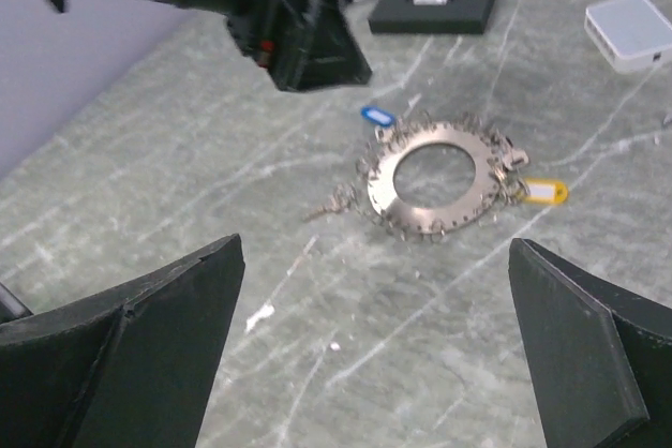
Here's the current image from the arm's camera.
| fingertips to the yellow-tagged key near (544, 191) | 0.33 metres |
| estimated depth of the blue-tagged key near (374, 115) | 0.55 metres |
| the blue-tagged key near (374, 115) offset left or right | Left 0.02 metres |
